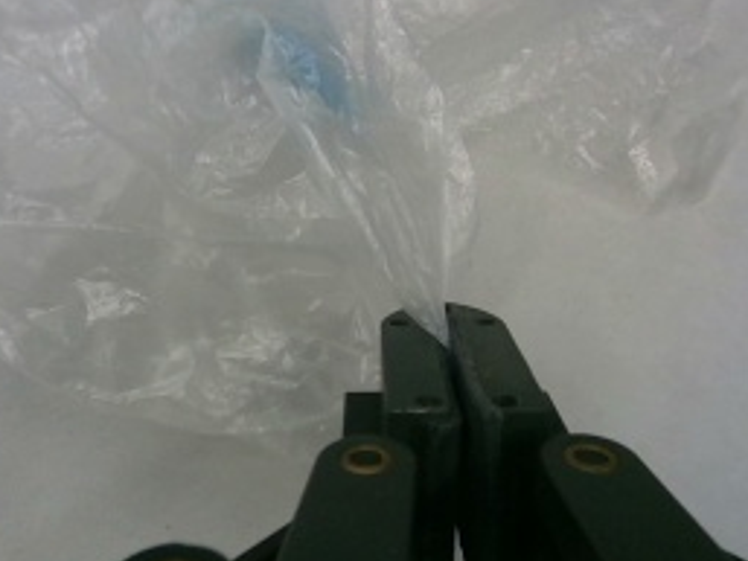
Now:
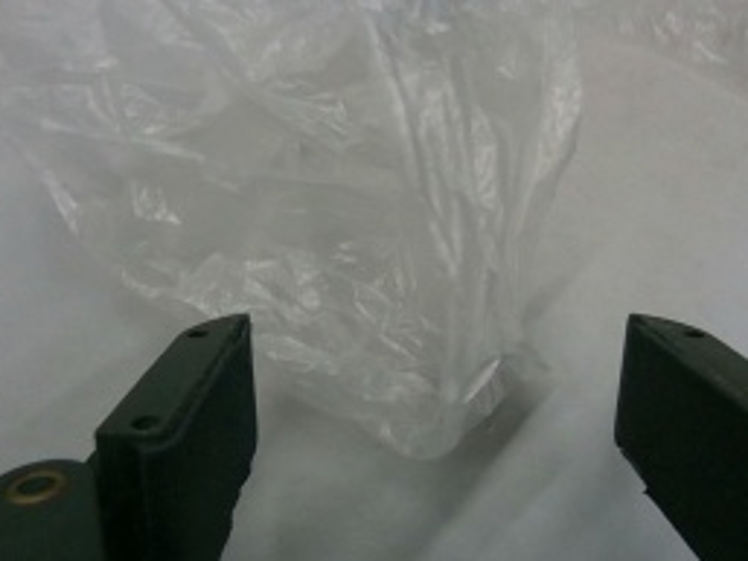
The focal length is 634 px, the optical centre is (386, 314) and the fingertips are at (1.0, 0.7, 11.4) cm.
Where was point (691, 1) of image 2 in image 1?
[573, 102]
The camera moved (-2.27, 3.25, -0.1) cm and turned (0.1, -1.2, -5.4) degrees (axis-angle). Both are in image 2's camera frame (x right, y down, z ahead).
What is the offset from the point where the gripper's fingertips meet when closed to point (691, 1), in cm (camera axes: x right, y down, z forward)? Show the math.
Same point in image 1: (573, 102)
Lens distortion: small
With the camera's turn undone = (573, 102) rotated by (-0.1, 1.2, 5.4) degrees = (607, 121)
Disparity in y = 121 - 1 = 120 px
Pixels from centre = 121 - 314 = -193 px
Depth = (focal length * move down - pixels from centre * move ahead) / disparity = (634 * 3.25 - (-193) * (-0.1)) / 120 = (2060.5 - 19.3) / 120 = 2041.2 / 120 = 17.0 cm
Right of the camera ~ 8.3 cm
Down from the camera ~ -8.5 cm
Offset = (right, down, depth) - fingertips = (8.3, -8.5, 17.0) - (1.0, 0.7, 11.4) = (7.3, -9.2, 5.6) cm
If I closed now, would that point be between the fingertips? no
